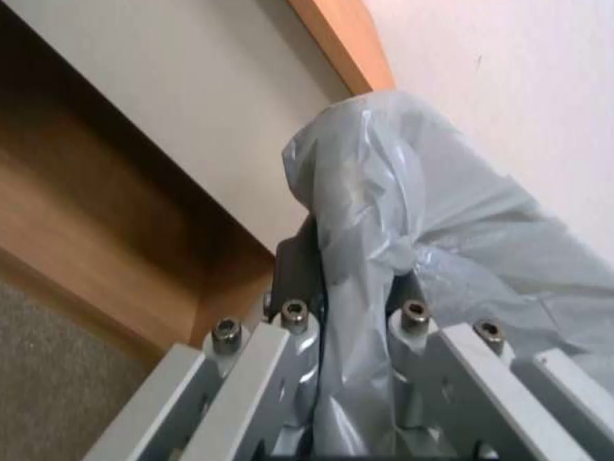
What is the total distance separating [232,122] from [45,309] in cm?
32.4

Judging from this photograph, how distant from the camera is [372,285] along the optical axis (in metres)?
0.102

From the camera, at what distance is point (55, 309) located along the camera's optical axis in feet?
1.360

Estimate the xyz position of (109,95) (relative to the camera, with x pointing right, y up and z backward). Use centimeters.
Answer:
(-15.9, 8.1, -27.1)

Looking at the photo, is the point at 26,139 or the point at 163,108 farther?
the point at 26,139

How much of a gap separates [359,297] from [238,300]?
1.103ft

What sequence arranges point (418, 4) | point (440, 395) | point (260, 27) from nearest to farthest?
point (440, 395)
point (260, 27)
point (418, 4)

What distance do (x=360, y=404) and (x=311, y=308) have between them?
0.082 ft

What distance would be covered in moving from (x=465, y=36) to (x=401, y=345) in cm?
58.1

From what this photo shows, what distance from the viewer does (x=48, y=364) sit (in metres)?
0.397

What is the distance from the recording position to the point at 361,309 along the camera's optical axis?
9.9cm

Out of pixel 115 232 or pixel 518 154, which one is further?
pixel 518 154

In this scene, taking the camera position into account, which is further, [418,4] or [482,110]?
[482,110]

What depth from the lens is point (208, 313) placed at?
1.539 ft

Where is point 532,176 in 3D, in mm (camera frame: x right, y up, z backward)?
(457, 82, -679)

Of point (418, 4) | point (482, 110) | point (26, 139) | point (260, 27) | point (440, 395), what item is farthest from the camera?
point (482, 110)

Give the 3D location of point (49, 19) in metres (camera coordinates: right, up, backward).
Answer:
(-0.185, 0.114, -0.241)

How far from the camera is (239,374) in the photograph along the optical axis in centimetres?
7.5

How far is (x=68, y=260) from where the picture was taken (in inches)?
16.09

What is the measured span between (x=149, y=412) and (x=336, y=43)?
0.209 metres

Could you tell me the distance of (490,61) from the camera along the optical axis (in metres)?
0.572

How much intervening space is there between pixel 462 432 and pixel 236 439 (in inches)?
2.02

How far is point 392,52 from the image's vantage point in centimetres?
56.8
